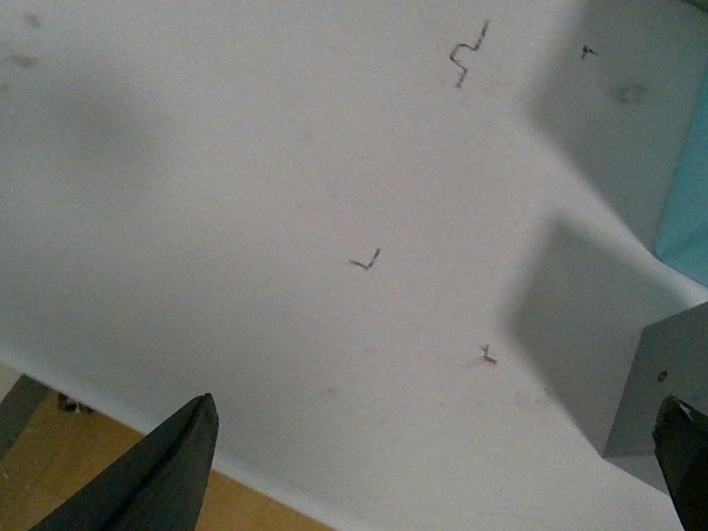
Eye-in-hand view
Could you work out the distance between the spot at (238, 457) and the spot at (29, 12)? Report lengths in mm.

Around 306 mm.

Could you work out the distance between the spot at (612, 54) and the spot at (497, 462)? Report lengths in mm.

Around 322 mm.

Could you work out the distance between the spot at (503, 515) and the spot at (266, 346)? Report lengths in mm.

Around 154 mm.

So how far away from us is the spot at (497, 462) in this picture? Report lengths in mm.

About 285 mm from the camera.

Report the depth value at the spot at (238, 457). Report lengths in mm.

Maybe 269 mm.

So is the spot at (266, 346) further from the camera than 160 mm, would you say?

yes

